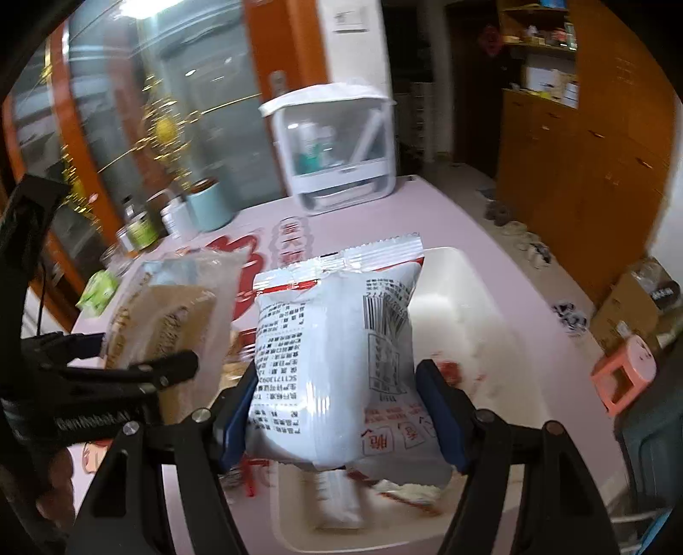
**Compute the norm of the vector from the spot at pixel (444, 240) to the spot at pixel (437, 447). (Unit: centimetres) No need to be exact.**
48 cm

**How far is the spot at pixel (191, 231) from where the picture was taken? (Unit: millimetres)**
650 mm

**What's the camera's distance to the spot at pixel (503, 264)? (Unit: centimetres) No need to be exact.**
42 cm

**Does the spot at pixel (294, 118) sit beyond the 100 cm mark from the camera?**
no

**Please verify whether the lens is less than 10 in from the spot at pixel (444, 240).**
no

